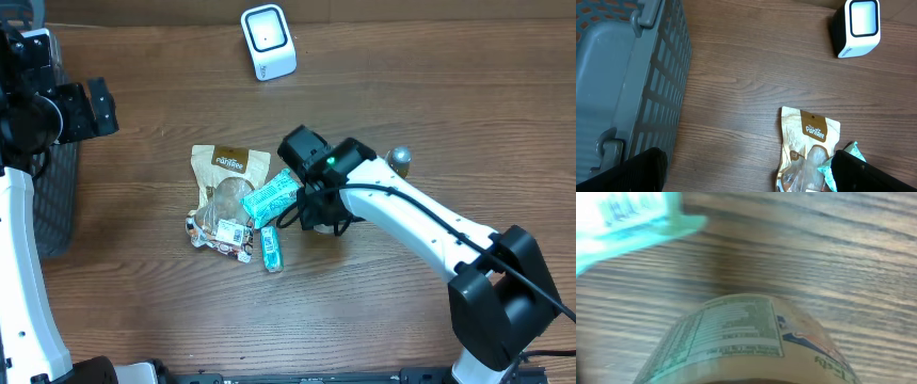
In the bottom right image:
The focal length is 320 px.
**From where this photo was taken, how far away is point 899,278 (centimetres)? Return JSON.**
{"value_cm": 15.9}

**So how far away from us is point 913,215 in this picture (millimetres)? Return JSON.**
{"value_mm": 152}

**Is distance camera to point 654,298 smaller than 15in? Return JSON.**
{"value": true}

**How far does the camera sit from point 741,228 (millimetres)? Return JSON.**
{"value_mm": 154}

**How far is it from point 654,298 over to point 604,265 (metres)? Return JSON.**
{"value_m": 0.028}

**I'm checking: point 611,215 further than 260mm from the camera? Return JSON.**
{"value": false}

